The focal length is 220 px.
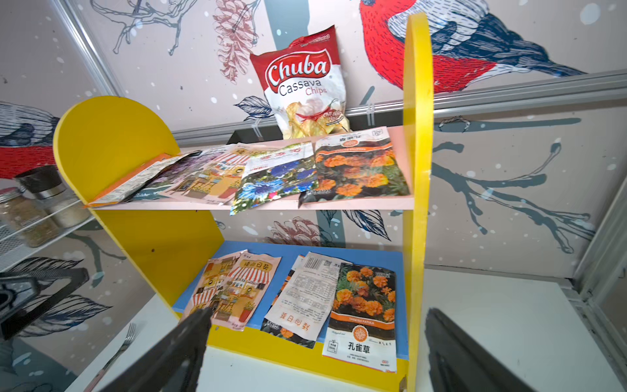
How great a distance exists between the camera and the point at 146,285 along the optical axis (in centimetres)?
76.6

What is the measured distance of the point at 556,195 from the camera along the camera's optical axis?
0.485m

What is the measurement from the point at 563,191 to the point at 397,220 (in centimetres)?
34.9

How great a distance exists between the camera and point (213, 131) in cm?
60.3

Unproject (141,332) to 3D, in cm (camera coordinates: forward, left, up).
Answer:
(61.9, 48.8, -36.5)

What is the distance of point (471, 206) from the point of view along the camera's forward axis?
0.556 metres

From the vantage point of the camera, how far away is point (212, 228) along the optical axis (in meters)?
0.605

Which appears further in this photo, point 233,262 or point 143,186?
point 233,262

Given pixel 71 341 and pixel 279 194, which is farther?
pixel 71 341

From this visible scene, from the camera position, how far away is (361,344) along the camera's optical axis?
13.79 inches

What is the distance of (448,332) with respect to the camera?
0.249 feet

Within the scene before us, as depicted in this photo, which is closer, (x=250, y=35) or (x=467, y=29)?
(x=467, y=29)

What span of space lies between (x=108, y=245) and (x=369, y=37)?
883mm

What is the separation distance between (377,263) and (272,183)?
0.318m

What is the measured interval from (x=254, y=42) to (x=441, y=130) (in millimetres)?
464

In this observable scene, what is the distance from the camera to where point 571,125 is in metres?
0.419

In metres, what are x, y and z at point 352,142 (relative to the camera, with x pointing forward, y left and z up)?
(0.318, -0.055, 0.069)

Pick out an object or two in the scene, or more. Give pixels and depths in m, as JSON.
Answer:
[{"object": "marigold bag", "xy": [364, 311], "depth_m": 0.394}]
